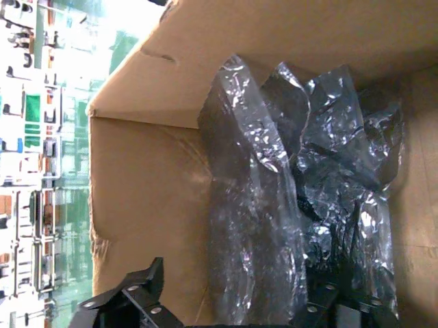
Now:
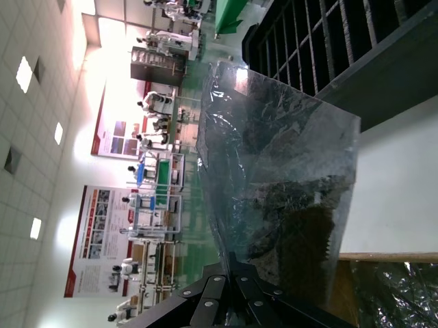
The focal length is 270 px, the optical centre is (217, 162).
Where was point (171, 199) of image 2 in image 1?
[47, 140]
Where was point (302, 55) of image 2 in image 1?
out of view
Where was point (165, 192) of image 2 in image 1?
[38, 132]
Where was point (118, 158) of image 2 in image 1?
out of view
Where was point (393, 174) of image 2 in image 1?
out of view
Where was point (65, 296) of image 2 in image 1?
out of view
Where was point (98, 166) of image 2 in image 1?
out of view
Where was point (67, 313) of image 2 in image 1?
out of view
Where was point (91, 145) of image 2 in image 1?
out of view
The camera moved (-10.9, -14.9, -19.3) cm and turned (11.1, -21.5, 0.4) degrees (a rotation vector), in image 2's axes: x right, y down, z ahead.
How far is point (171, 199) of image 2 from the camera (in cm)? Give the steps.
Match in image 1: (47, 140)
Lens distortion: small
Without the rotation = (47, 140) rotated by (-11.1, 21.5, -0.4) degrees = (166, 193)
Parallax in y = 193 - 199 = -6 px, too small to triangulate
Depth ≈ 570.3 cm
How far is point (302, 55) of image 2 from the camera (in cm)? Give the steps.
Match in image 1: out of view, so can't triangulate
Depth ≈ 47.6 cm
